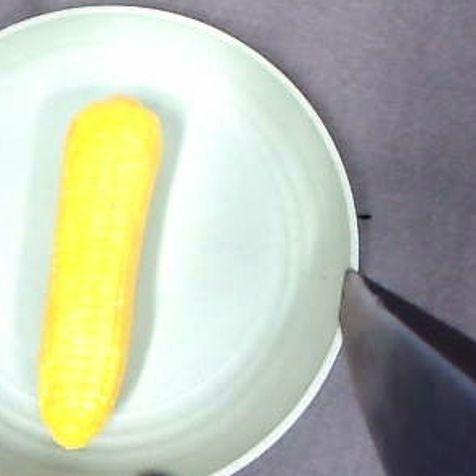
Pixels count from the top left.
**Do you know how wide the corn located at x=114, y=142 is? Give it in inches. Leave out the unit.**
1.3

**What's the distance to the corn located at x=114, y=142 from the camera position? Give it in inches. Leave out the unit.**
11.2

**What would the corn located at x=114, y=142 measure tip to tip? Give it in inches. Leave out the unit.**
5.3

